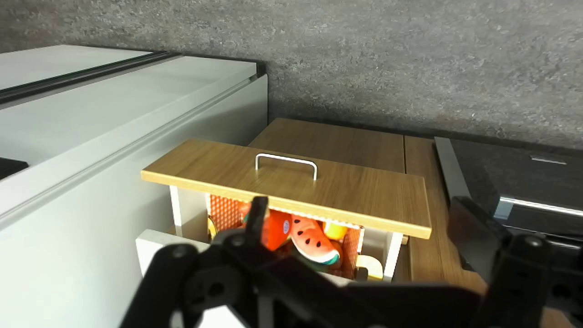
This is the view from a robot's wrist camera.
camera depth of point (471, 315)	83 millimetres
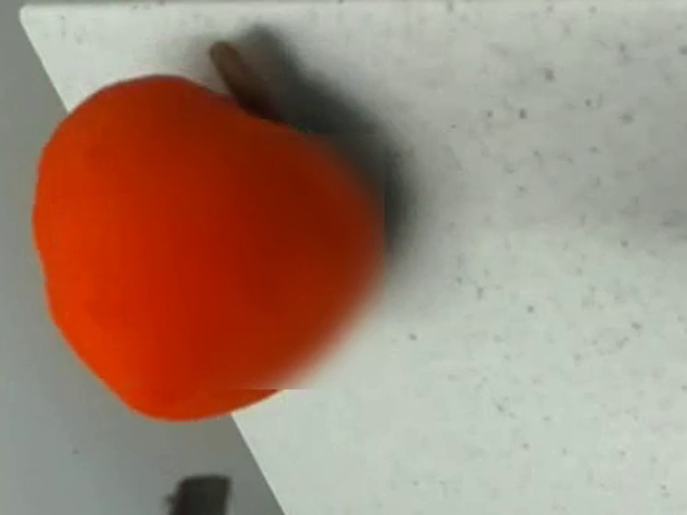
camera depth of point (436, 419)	333 millimetres
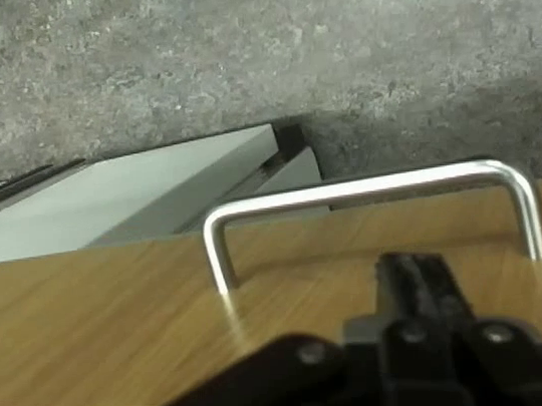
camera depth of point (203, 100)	1101 millimetres
